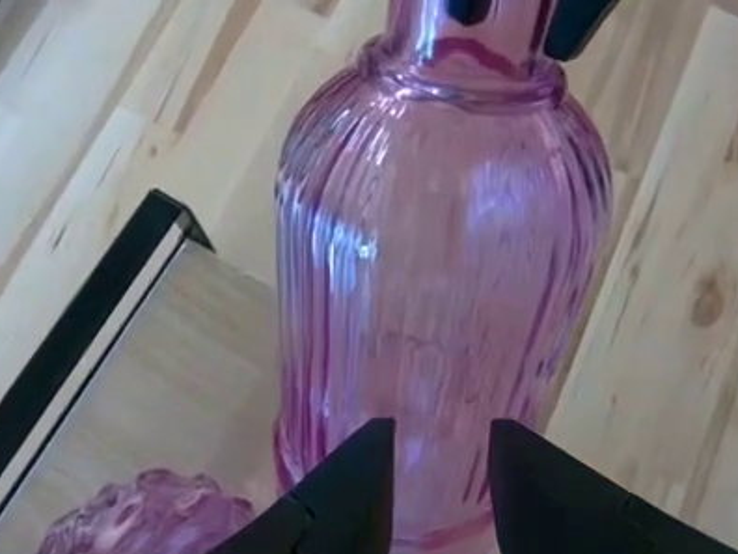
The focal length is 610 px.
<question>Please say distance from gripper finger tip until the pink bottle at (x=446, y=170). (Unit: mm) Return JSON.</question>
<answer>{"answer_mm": 48}</answer>
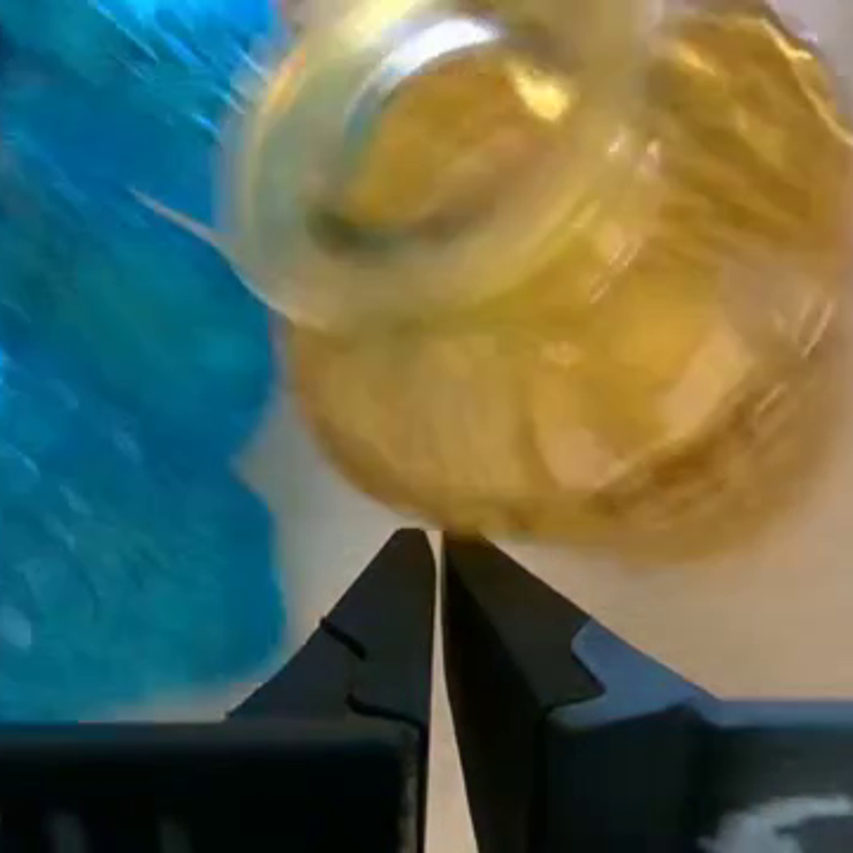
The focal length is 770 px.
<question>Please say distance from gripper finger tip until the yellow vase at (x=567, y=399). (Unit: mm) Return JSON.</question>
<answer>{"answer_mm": 33}</answer>
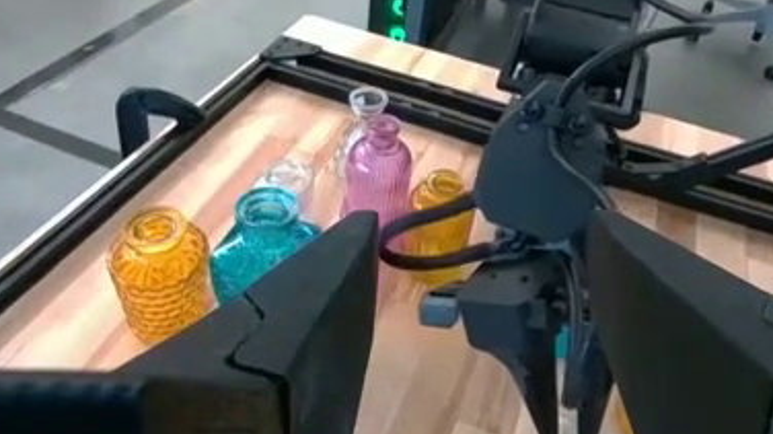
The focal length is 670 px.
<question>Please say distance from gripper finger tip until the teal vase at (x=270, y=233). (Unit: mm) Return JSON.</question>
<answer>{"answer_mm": 403}</answer>
